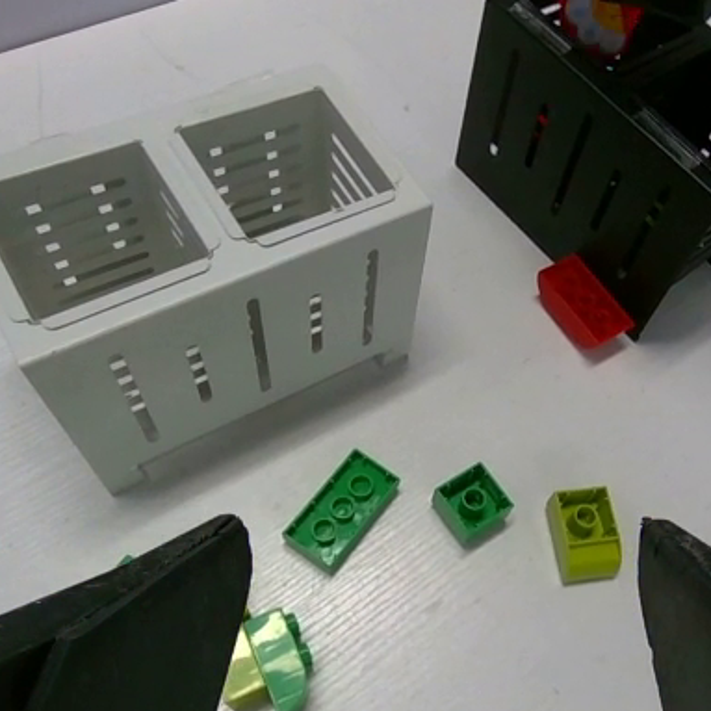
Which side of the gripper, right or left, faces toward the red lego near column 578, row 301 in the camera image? right
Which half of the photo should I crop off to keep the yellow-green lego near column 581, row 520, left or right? left
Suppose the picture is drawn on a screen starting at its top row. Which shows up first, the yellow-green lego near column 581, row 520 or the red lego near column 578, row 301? the red lego
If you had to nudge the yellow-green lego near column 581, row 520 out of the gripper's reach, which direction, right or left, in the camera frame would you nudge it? right
